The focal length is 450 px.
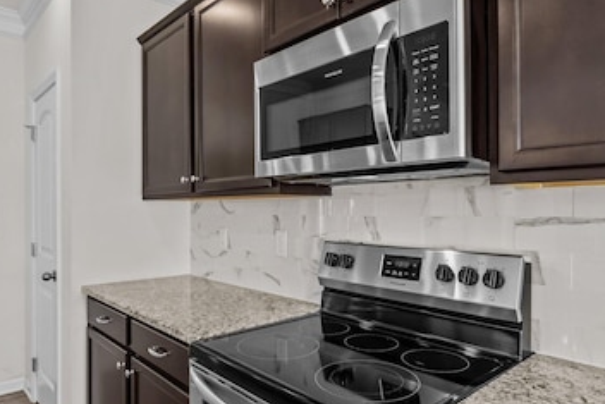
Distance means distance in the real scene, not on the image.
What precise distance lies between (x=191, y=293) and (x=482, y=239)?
140 centimetres

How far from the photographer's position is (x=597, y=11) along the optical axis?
88 cm

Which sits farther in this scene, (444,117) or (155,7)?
(155,7)

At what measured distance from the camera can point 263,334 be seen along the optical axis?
1.50 metres

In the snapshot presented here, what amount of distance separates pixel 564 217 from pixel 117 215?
215 centimetres

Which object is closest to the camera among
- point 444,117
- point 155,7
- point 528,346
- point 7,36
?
point 444,117

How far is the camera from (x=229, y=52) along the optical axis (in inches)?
74.8

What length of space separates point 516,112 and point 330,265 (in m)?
0.95

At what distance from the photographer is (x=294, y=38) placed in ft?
4.74

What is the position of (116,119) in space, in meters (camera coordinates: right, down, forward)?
(-1.05, -0.46, 2.49)

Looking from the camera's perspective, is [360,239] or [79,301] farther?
[79,301]

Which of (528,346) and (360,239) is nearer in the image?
(528,346)

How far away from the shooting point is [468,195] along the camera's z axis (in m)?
1.42

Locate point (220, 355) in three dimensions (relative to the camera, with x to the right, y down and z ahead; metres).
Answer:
(-0.24, 0.45, 1.30)

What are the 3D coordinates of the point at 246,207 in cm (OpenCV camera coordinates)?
(-30, 3, 232)

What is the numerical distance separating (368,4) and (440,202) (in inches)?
26.2

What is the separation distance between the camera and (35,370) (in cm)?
299

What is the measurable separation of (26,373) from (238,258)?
6.85 feet

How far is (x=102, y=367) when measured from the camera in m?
2.14

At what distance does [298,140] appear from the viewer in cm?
143

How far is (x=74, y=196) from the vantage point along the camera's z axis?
7.55 feet

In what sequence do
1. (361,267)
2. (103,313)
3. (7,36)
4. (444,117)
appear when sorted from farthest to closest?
(7,36)
(103,313)
(361,267)
(444,117)

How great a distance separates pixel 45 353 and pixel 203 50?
7.19 ft
